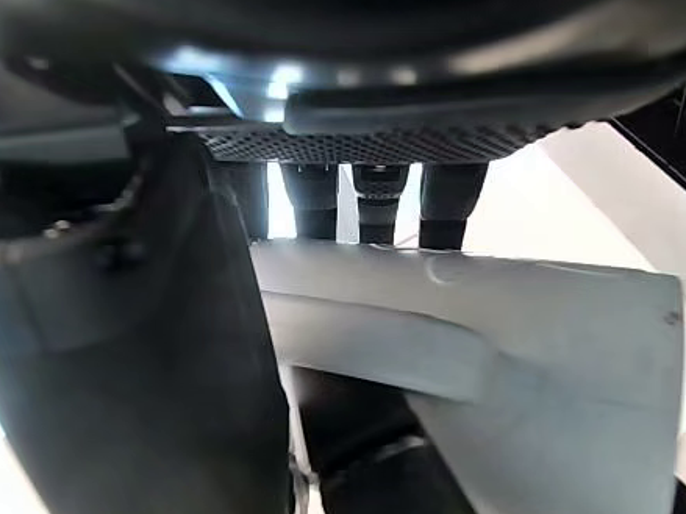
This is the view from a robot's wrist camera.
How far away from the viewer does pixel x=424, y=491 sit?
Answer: Around 6.9 cm.
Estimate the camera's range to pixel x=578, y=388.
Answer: Around 8.6 cm.
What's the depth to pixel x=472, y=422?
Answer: Around 8.6 cm.
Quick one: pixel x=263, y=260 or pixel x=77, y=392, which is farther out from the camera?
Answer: Pixel x=263, y=260.
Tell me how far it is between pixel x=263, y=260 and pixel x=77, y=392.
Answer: Around 6.0 cm.
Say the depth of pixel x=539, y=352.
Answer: Around 8.9 cm.
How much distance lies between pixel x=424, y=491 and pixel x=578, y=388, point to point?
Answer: Around 3.7 cm.
